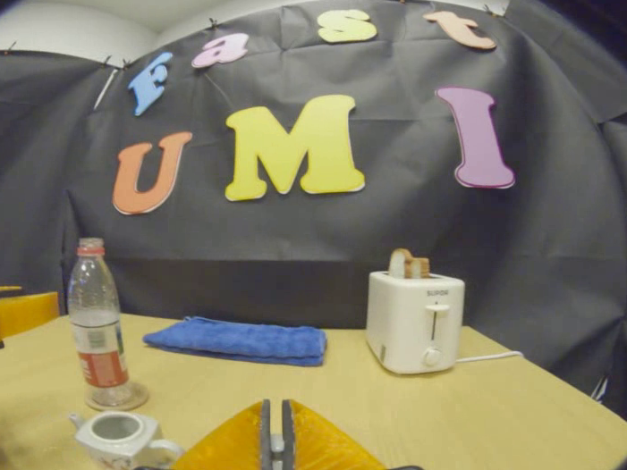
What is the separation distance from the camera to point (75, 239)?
2.567 feet

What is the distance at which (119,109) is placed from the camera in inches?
35.82

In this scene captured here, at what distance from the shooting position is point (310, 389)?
0.36m

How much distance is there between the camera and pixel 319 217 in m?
0.71

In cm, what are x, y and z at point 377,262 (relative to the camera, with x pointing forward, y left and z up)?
(67.6, -15.1, -6.7)

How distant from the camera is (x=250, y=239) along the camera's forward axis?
2.463 feet

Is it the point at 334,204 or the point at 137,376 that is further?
the point at 334,204

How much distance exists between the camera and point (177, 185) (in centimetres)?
82.7

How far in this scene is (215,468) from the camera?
2.35 inches

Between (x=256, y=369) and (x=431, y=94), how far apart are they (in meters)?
0.83

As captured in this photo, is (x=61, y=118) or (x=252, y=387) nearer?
(x=252, y=387)

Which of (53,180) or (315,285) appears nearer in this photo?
(315,285)

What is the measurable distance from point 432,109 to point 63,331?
3.812 ft

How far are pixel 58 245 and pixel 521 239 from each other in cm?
141.5

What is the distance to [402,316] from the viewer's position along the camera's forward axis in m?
0.42

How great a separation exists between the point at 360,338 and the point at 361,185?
401 mm

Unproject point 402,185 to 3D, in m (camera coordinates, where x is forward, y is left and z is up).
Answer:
(0.662, -0.208, 0.138)

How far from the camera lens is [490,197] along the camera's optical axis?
617mm

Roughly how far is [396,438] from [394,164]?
2.042 feet

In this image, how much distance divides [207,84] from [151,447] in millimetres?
1114

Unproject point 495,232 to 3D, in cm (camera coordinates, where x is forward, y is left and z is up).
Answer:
(61.9, -44.1, 3.2)

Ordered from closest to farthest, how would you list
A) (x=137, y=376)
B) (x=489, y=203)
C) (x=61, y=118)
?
(x=137, y=376)
(x=489, y=203)
(x=61, y=118)

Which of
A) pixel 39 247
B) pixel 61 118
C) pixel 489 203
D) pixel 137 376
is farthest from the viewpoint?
pixel 61 118
